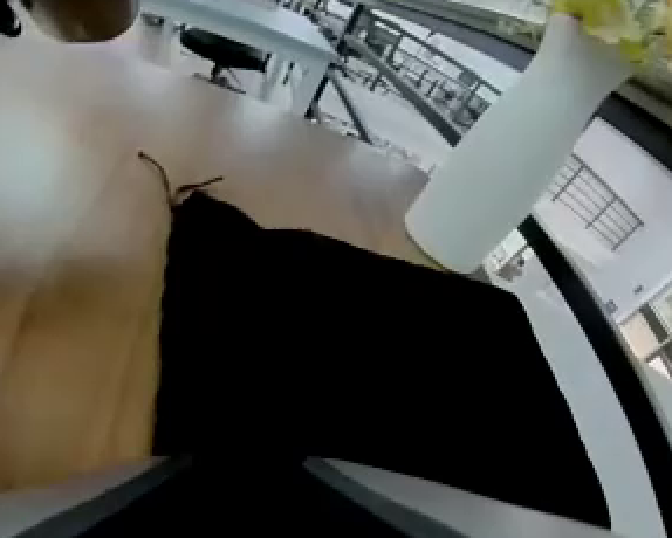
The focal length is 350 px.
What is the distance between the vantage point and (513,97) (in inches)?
11.63

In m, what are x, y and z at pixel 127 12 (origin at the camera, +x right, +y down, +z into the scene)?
(-0.106, -0.146, 0.150)

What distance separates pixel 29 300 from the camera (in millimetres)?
124

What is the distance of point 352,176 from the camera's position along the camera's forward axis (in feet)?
1.32

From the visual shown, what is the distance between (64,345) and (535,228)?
0.50m

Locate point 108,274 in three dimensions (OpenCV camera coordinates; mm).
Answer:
(-116, 2, 158)

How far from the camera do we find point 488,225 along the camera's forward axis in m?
0.33

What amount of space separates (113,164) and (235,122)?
6.91 inches

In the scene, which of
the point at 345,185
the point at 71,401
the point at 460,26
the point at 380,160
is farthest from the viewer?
the point at 460,26

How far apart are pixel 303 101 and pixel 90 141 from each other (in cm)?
107.2

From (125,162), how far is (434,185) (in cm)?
28.4

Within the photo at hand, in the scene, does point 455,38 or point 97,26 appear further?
point 455,38

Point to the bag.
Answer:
(338,363)

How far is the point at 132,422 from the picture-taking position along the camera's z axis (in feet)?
0.39

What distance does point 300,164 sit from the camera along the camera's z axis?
1.176 ft

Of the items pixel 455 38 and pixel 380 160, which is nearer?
pixel 380 160

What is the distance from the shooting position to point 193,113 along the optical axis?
1.104 feet

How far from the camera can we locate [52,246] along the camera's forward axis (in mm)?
150
